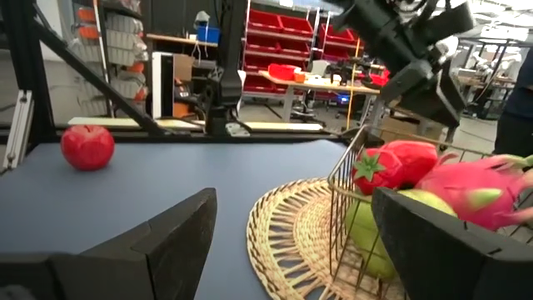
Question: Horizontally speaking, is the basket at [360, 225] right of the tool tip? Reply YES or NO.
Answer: YES

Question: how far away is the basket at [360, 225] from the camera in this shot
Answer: Close to 31.8 centimetres.

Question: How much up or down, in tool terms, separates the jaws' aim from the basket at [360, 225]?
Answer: About 13.8 centimetres down.

